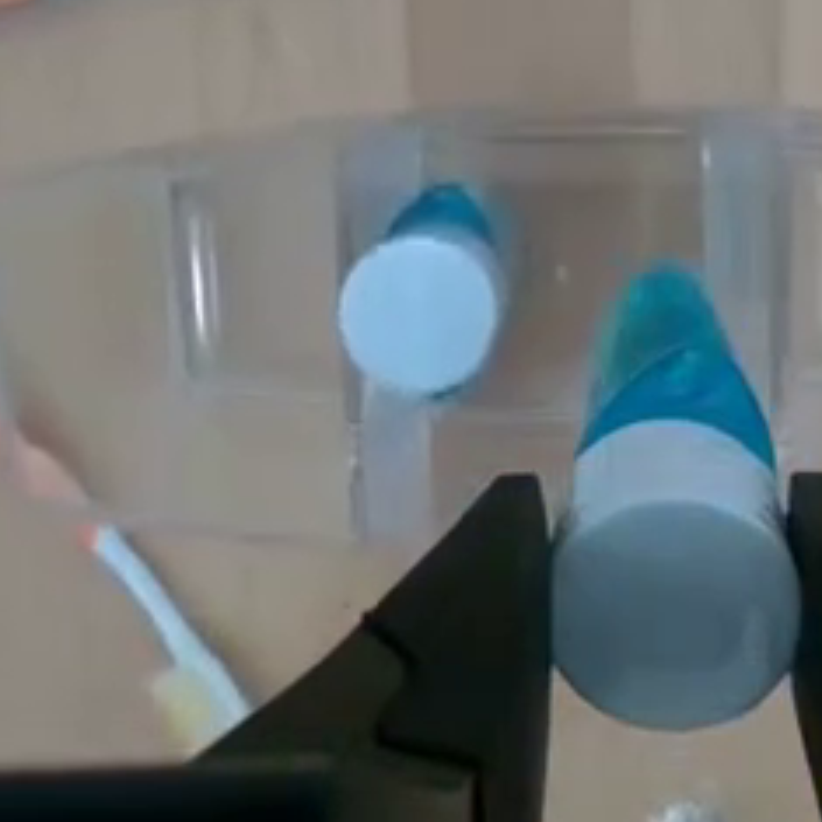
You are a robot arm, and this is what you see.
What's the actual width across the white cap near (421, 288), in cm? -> 2.3 cm
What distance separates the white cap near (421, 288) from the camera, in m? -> 0.160 m
